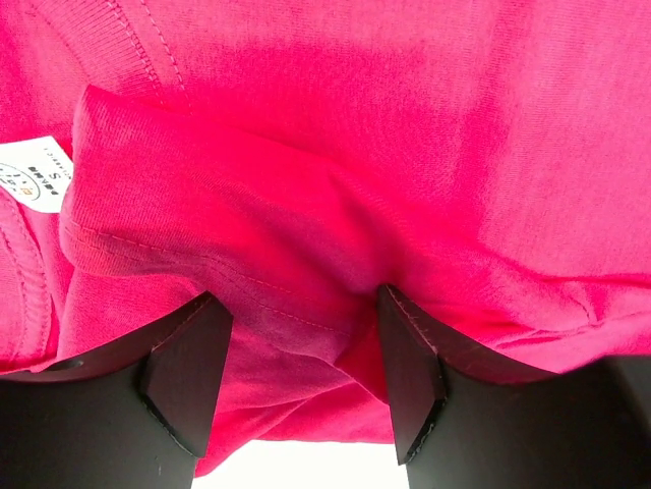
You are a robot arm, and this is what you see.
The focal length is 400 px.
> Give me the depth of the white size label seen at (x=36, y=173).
approximately 120 millimeters
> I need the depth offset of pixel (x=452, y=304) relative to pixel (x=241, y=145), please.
approximately 33 millimeters
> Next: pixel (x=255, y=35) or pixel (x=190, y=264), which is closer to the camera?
pixel (x=255, y=35)
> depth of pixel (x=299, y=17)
approximately 99 millimeters
